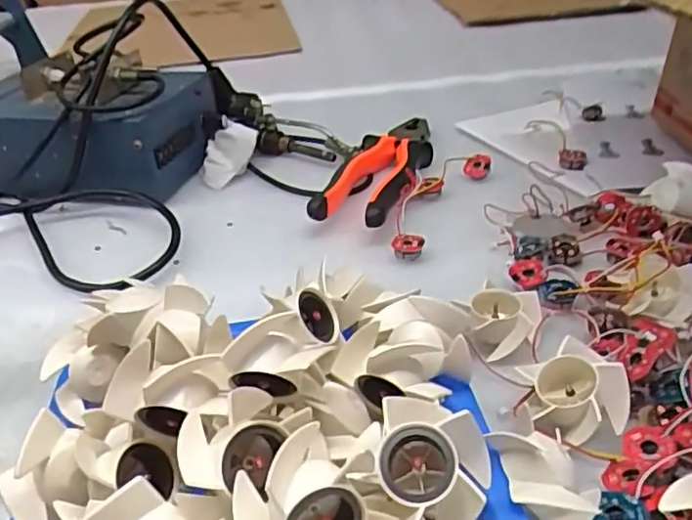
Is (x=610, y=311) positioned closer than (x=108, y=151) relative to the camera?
Yes

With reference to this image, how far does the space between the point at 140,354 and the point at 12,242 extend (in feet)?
0.961

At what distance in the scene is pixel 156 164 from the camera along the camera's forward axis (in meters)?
0.465

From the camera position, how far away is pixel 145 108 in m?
0.447

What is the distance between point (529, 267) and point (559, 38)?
614mm

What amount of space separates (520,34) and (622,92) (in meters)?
0.271

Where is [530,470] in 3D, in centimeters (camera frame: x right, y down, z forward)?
(6.3, 7.3, 22.5)

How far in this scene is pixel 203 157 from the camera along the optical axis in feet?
1.681

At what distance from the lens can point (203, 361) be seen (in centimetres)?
21.1

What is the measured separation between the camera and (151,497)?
0.182 metres

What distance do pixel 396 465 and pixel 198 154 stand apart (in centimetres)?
35.4

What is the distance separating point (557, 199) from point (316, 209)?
0.152 metres

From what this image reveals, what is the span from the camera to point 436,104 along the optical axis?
2.127 feet

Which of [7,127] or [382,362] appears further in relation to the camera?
[7,127]

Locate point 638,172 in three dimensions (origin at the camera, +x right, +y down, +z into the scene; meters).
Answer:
(0.210, -0.063, 0.469)

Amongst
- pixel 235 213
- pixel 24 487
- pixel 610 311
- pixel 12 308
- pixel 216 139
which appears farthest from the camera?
pixel 216 139

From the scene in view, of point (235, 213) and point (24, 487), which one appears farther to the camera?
point (235, 213)

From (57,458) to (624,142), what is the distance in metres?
0.433

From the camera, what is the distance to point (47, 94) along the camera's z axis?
48.7 cm

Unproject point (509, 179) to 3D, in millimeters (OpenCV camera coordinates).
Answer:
(117, -57, 465)

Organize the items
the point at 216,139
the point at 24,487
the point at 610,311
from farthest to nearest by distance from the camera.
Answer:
the point at 216,139
the point at 610,311
the point at 24,487

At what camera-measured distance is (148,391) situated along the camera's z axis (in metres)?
0.202

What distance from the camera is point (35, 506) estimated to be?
8.36 inches
